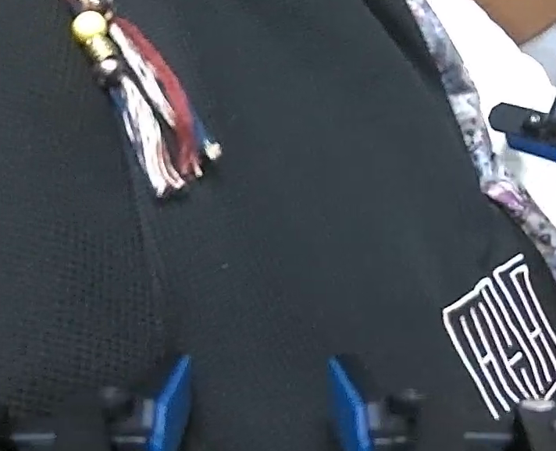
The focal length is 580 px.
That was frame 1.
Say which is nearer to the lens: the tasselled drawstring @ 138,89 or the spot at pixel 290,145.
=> tasselled drawstring @ 138,89
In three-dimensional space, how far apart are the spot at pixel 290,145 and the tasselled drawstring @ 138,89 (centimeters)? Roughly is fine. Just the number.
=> 6
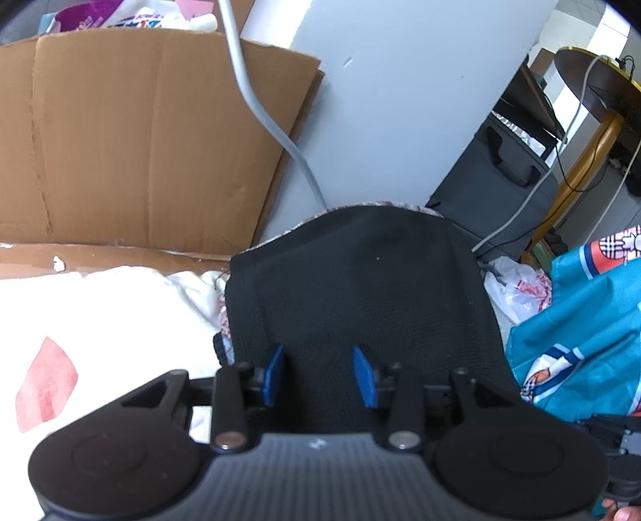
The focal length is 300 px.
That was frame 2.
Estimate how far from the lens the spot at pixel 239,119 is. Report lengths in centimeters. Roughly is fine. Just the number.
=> 19
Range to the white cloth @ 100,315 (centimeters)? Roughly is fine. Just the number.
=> 19
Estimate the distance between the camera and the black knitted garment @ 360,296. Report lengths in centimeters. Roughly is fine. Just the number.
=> 18
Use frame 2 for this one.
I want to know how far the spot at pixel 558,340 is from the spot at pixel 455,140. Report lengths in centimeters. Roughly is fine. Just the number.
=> 25
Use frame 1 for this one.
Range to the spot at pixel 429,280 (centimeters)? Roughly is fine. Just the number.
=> 23
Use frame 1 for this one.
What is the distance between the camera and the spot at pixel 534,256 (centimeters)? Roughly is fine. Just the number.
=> 29
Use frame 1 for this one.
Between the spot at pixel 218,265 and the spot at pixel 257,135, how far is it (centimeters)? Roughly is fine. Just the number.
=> 5
